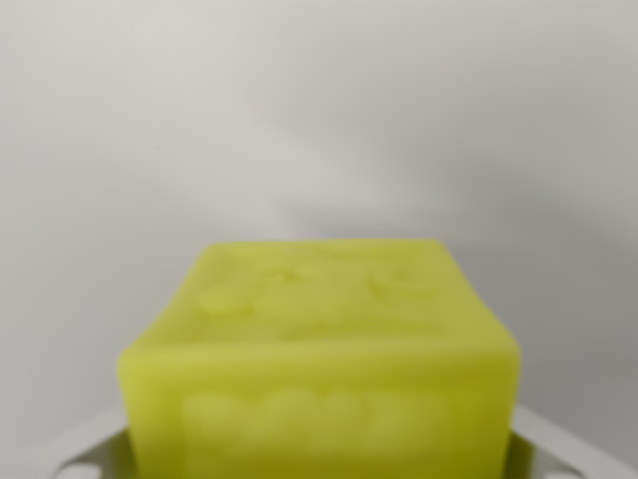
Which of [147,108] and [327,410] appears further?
[147,108]

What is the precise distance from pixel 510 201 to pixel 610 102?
4.2 cm

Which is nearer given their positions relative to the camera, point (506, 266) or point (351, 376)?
point (351, 376)

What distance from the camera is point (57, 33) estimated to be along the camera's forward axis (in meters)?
0.152

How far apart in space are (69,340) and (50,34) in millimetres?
101

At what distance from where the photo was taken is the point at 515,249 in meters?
0.171

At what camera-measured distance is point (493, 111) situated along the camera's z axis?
6.26 inches

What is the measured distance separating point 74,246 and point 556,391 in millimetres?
178

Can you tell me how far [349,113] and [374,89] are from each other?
10 millimetres

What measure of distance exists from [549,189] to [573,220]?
0.045 feet

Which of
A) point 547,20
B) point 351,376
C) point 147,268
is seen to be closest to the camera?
point 351,376

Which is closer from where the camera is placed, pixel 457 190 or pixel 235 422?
pixel 235 422

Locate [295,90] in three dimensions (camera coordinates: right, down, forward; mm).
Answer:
(-10, -47, 157)

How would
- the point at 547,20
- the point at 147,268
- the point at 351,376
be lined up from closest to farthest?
the point at 351,376
the point at 547,20
the point at 147,268

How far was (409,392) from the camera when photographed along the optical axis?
0.080m

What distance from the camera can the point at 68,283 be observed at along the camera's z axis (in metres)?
0.174

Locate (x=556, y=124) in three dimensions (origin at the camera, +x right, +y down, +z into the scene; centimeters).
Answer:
(7.2, -3.7, 16.0)

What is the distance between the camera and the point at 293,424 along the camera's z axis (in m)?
0.081

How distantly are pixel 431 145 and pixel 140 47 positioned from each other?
94 millimetres

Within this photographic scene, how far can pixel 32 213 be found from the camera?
0.167 m

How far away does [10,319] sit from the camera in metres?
0.178

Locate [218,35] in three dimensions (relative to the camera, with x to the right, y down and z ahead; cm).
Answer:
(-3.2, -6.2, 15.3)

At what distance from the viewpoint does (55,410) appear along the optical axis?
18.8 cm
